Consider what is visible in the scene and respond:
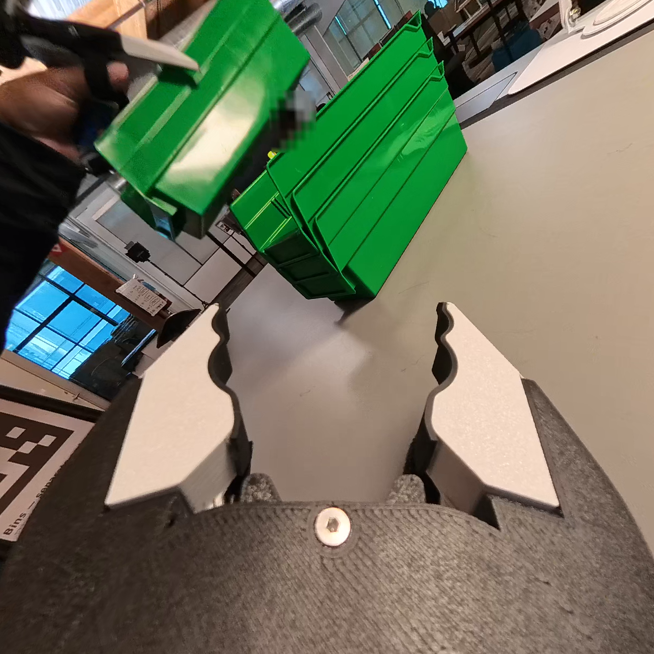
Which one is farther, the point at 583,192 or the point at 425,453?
the point at 583,192

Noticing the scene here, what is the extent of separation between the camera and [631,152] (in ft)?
0.629

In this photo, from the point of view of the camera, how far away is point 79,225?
15.949ft

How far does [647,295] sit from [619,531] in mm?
134

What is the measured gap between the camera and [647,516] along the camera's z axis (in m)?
0.093

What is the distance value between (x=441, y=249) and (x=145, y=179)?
0.288 meters

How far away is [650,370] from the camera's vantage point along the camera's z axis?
11.5cm

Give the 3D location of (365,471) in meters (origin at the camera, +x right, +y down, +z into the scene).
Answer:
(0.024, 0.087, 0.176)

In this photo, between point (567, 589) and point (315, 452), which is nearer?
point (567, 589)

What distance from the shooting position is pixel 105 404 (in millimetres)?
3641

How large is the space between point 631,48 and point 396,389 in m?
0.407

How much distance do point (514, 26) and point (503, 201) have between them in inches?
187.88

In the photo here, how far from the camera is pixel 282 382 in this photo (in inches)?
12.60

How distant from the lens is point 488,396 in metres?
0.081

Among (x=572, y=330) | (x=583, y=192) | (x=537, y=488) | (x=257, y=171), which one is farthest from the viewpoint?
(x=257, y=171)

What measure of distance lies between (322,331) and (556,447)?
276 millimetres

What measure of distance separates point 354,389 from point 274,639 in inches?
7.67

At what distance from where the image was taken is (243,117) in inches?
12.82

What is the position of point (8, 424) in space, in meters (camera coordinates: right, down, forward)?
(-0.596, 0.183, 0.572)

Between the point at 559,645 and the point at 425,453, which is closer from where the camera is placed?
the point at 559,645

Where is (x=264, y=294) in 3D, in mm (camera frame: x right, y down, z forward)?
(-132, -71, 638)

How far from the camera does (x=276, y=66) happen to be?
0.349 metres

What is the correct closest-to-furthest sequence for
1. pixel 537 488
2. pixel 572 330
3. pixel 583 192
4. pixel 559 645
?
1. pixel 559 645
2. pixel 537 488
3. pixel 572 330
4. pixel 583 192
